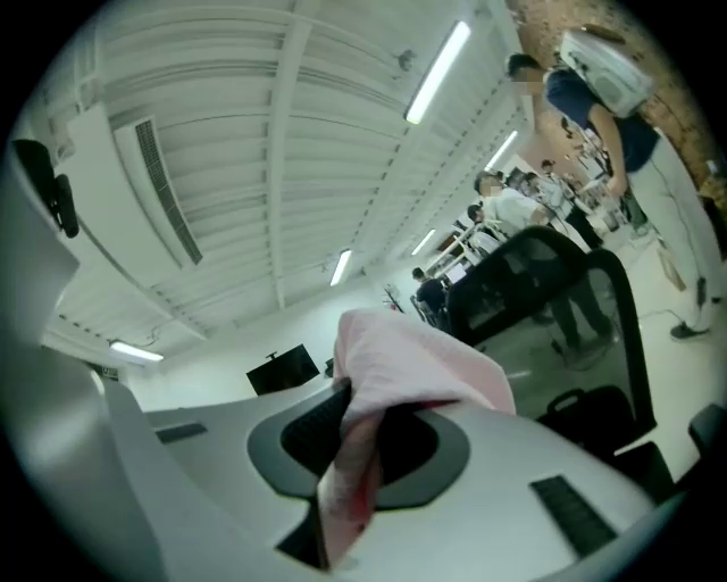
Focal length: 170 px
Operator: Report the point-to-point distance between pixel <270, 275> and pixel <235, 310>. In meters, please. Just the number.
Robot: 1.18
Operator: Report the point-to-point distance between pixel <409, 144> and pixel <319, 372>. In meters, please. Just the number.
Robot: 4.15
Operator: Report the point-to-point distance between pixel <300, 346> and pixel <470, 169>. In meters, please. Just the number.
Robot: 6.12
Operator: Of pixel <360, 133> and pixel <319, 372>, which sits deeper in the scene?
Robot: pixel <319, 372>
Operator: How far off is pixel <470, 169> from whoever took this picture in meters? Just the number.
Robot: 3.66
Operator: Which is at a greater distance from the camera, pixel <409, 144> or pixel <270, 275>?
Robot: pixel <270, 275>
